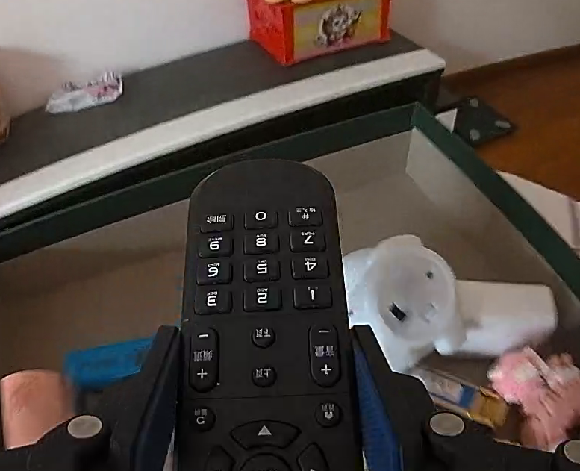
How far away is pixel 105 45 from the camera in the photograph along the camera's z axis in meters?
0.995

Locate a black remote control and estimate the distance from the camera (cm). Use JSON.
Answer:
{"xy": [265, 437], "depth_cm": 9.7}

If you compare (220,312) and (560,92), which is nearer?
(220,312)

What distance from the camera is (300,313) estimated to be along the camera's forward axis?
0.388 feet

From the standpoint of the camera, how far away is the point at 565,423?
0.528 feet

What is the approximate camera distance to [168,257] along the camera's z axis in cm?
25.9

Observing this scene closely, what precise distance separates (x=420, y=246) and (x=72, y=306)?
0.187 meters

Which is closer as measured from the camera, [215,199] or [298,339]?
[298,339]

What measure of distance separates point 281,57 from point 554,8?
153.6 cm

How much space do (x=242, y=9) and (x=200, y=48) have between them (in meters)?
0.156

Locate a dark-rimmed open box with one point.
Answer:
(197, 169)

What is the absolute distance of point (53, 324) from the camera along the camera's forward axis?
22.8 centimetres

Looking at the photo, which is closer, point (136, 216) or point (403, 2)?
point (136, 216)

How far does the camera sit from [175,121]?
90.4cm

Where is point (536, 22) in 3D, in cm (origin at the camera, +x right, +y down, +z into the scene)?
(111.9, -93.2, 168.6)

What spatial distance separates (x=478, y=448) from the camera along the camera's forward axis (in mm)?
70

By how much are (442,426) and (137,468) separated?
55mm

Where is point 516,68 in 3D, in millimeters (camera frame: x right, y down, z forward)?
(1048, -748, 1822)

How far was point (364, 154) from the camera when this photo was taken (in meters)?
0.276
